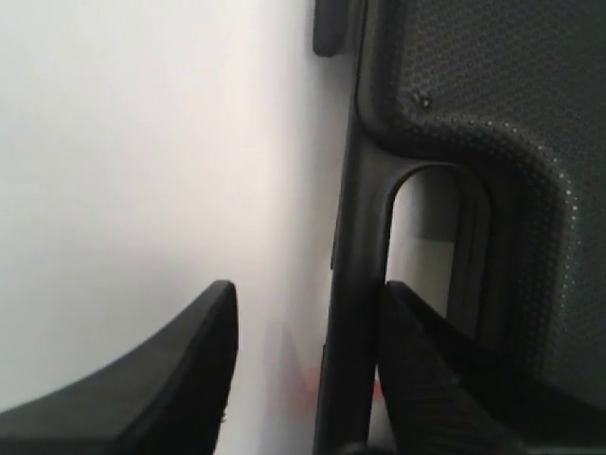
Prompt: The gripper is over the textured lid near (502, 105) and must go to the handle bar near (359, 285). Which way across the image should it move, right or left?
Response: Left

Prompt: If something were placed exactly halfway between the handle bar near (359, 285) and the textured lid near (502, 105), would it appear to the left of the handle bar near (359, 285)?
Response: No

